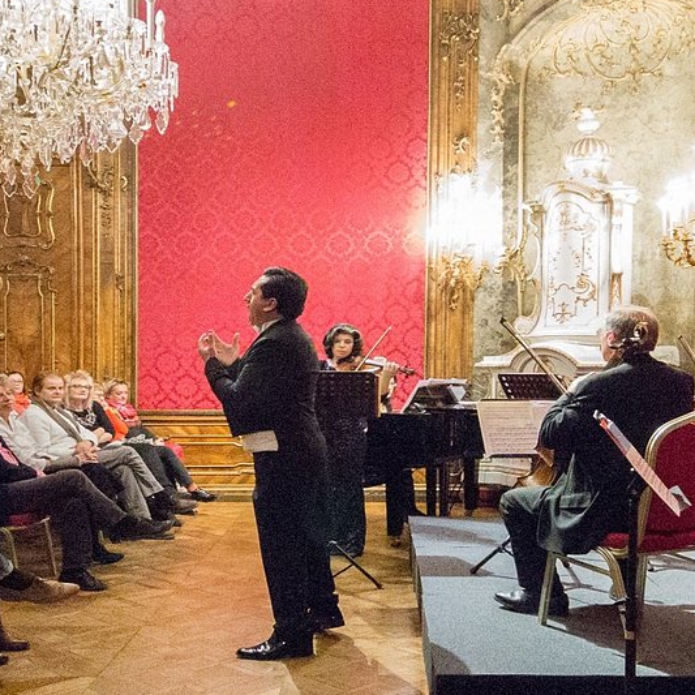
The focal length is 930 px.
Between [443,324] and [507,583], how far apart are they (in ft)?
12.1

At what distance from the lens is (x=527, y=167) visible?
24.4 ft

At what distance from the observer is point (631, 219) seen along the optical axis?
7207 millimetres

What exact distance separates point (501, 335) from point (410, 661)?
422 cm

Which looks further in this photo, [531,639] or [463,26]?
[463,26]

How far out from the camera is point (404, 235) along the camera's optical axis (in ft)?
24.2

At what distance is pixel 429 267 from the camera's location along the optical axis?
287 inches

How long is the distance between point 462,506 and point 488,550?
1998 millimetres

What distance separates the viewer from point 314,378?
3578mm

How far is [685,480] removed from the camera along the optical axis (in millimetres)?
2873

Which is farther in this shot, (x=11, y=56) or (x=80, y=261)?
(x=80, y=261)

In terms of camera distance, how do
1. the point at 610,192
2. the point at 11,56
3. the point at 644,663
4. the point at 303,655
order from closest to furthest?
1. the point at 644,663
2. the point at 303,655
3. the point at 11,56
4. the point at 610,192

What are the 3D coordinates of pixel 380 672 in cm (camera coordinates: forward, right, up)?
(335, 12, -120)

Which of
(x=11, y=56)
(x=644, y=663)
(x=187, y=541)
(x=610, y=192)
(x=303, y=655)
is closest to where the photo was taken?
(x=644, y=663)

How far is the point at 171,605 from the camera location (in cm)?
426

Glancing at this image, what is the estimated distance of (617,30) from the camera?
7.24 metres

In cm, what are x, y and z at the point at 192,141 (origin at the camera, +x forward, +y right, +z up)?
(747, -123, 162)

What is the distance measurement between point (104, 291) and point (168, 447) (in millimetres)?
1454

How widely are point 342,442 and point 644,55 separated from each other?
4.40 metres

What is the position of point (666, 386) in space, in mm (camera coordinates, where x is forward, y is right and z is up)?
(3018, 1052, -133)

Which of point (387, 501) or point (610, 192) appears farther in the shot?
point (610, 192)

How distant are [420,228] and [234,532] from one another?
2.86 metres

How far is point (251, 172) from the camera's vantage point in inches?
294
